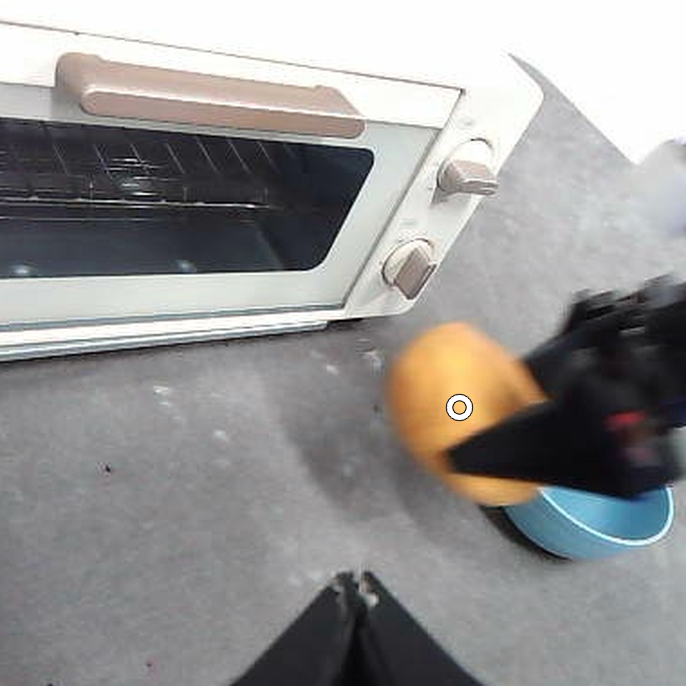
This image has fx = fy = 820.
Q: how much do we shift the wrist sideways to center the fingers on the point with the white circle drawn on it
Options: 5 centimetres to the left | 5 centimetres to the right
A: 5 centimetres to the right
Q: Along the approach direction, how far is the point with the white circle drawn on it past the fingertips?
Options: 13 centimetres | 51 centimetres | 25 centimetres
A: 25 centimetres
